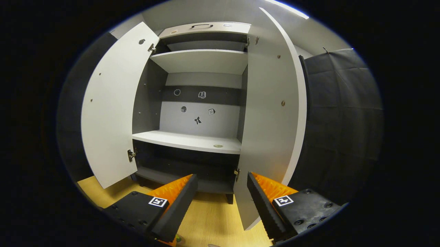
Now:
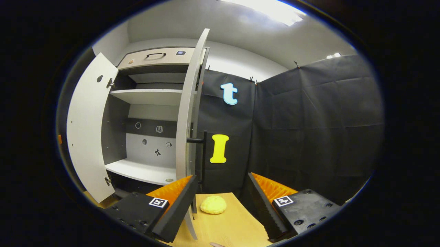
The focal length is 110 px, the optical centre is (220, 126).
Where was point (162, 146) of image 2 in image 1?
[204, 113]
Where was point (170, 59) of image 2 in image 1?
[218, 28]
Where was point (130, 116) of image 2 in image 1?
[168, 84]
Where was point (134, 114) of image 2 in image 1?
[173, 82]
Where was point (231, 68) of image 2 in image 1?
hidden
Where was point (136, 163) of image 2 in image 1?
[172, 133]
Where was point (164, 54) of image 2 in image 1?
[211, 25]
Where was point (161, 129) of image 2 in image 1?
[204, 95]
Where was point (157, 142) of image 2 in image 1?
[198, 108]
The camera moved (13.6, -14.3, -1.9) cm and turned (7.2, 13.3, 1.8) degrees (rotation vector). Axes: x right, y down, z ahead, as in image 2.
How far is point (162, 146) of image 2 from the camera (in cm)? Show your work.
Same point in image 1: (204, 113)
Lens distortion: too large to triangulate
Estimated depth ≈ 61.8 cm
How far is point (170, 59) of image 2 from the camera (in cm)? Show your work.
Same point in image 1: (218, 28)
Lens distortion: too large to triangulate
Estimated depth ≈ 39.2 cm
